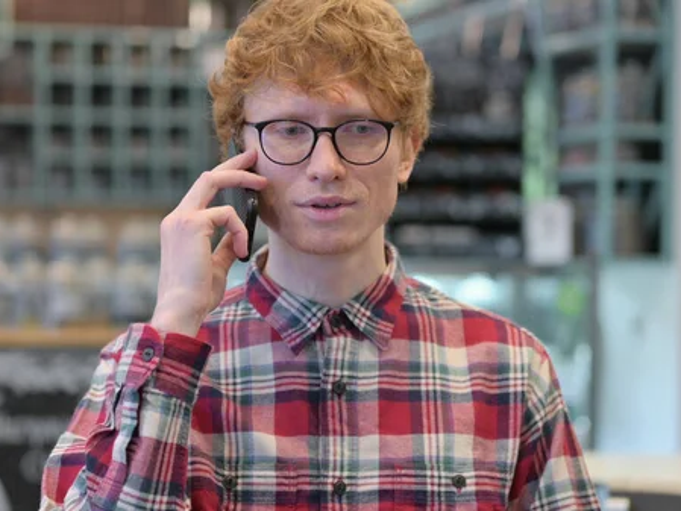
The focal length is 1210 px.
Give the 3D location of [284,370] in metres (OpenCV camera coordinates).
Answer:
(-0.06, 0.13, 1.39)

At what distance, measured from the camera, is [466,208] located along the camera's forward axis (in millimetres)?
6906

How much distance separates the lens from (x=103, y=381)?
55.7 inches

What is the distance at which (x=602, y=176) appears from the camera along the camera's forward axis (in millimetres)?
5952

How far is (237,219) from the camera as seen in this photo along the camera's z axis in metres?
1.35

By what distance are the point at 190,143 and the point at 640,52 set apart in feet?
12.9

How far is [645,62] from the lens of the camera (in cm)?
597

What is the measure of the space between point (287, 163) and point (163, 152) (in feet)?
25.1

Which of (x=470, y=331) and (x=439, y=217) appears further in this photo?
(x=439, y=217)

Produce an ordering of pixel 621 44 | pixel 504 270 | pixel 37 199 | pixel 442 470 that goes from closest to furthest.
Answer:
1. pixel 442 470
2. pixel 504 270
3. pixel 621 44
4. pixel 37 199

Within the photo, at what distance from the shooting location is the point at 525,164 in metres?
6.89

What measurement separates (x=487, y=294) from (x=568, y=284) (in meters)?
0.28

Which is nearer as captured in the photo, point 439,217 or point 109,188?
point 439,217

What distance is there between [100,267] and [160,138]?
375cm

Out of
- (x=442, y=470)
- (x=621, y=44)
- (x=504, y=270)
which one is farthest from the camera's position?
(x=621, y=44)

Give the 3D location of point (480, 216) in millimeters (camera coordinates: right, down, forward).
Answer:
(793, -224, 6903)

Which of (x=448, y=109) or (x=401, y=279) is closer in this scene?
(x=401, y=279)

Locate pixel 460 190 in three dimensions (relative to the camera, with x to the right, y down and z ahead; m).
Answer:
(0.69, -0.37, 6.98)

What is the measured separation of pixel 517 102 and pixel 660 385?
7.19 ft

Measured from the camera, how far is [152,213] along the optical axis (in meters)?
9.10

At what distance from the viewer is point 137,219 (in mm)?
9062

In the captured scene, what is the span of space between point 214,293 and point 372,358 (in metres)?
0.20

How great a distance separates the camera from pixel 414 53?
142 cm
